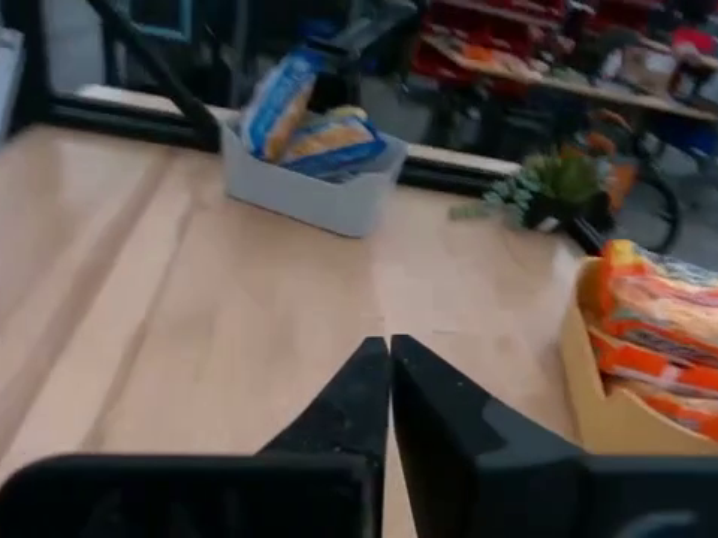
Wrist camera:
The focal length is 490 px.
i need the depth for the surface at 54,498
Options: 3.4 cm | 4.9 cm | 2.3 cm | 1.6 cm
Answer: 3.4 cm
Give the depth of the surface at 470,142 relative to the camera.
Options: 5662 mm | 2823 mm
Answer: 2823 mm
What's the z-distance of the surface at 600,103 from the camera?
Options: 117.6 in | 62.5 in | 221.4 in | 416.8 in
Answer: 117.6 in
